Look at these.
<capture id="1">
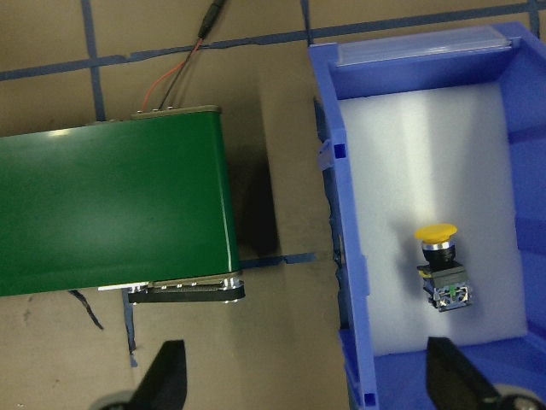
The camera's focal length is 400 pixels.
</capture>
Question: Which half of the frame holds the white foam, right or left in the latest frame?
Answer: right

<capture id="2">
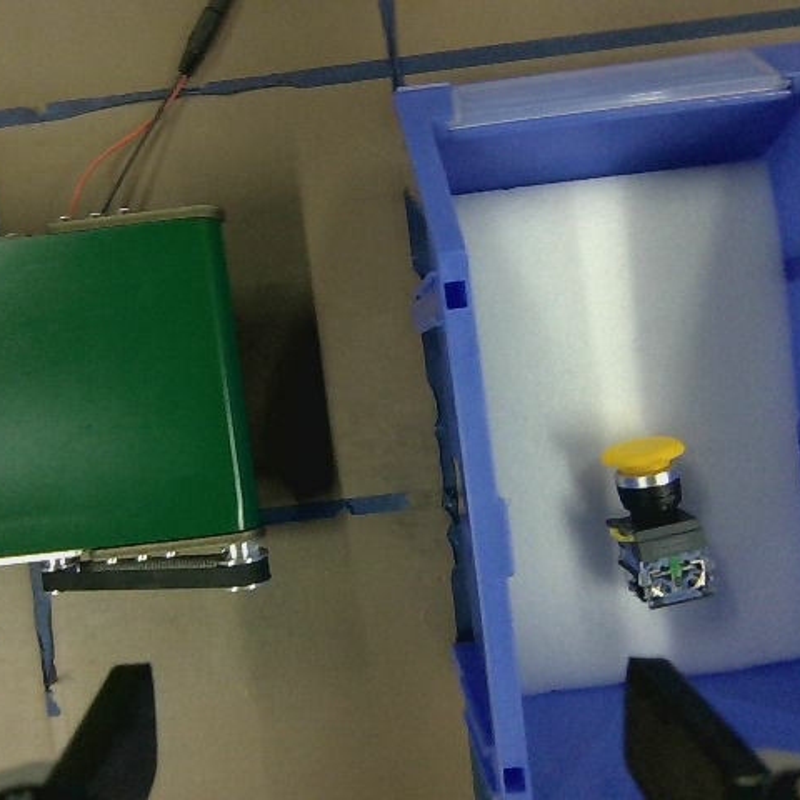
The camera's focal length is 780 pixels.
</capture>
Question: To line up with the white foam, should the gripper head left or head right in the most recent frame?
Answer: right

